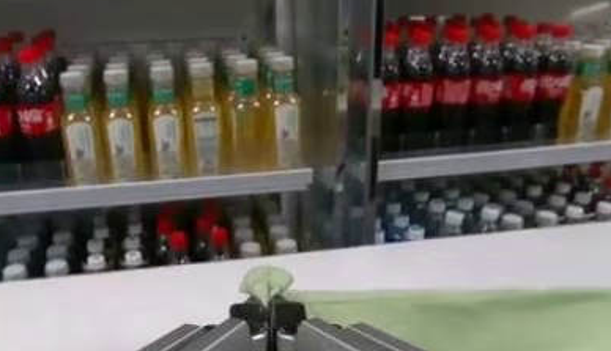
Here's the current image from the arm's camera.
Q: Camera distance of the spot at [429, 104]?
A: Approximately 1013 millimeters.
Q: Camera distance of the spot at [90, 217]?
A: Approximately 1081 millimeters.
Q: Camera distance of the spot at [511, 79]?
A: Approximately 1050 millimeters.
Q: Camera distance of the spot at [170, 62]?
A: Approximately 918 millimeters.
Q: Camera distance of the spot at [600, 3]?
A: Approximately 1476 millimeters.
Q: Camera distance of the spot at [52, 172]?
A: Approximately 849 millimeters.
Q: How much distance separates the camera from the spot at [416, 82]?
A: Approximately 995 millimeters.
Q: I'm wondering how far the spot at [416, 82] is from the spot at [429, 104].
A: Approximately 50 millimeters.
